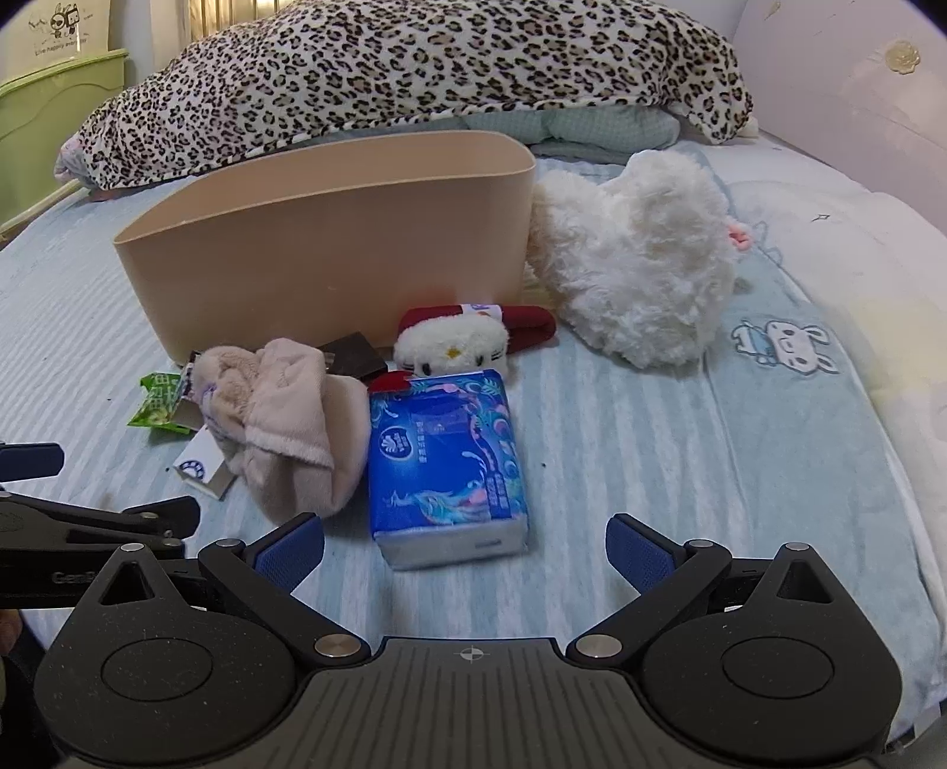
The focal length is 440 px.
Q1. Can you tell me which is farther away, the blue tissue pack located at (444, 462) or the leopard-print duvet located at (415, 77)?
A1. the leopard-print duvet

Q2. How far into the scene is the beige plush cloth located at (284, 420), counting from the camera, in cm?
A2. 17.0 cm

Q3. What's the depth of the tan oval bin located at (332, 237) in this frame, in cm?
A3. 22.1 cm

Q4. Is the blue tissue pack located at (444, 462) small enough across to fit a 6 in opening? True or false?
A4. true

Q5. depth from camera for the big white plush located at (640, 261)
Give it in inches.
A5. 9.7 in

